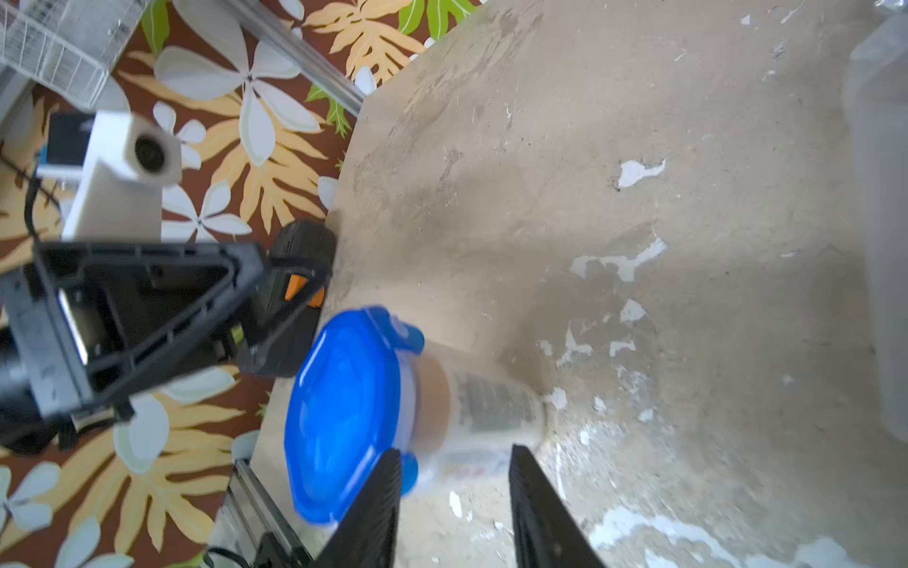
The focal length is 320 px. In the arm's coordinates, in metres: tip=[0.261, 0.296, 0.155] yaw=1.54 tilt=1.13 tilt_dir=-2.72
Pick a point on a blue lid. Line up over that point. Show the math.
Blue lid: at (345, 399)
Where the gripper would land: (617, 466)
Error right in the picture ≈ -0.063 m
Error up in the picture ≈ 0.024 m
Picture right, in the arm's axes = (cos(yaw), sin(yaw)) = (cos(1.54), sin(1.54)) = (0.031, 1.000)
Picture up, in the arm's axes = (-sin(yaw), cos(yaw)) = (-1.000, 0.031)
Move = error right * picture right + error up * picture up = -0.063 * (0.031, 1.000) + 0.024 * (-1.000, 0.031) = (-0.026, -0.062) m
New position = tip + move = (0.261, 0.296) + (-0.026, -0.062) = (0.235, 0.234) m
Length of the move = sqrt((-0.026)^2 + (-0.062)^2) = 0.067 m
Lined up before the move (within 0.02 m)? 0.067 >= 0.02, so no
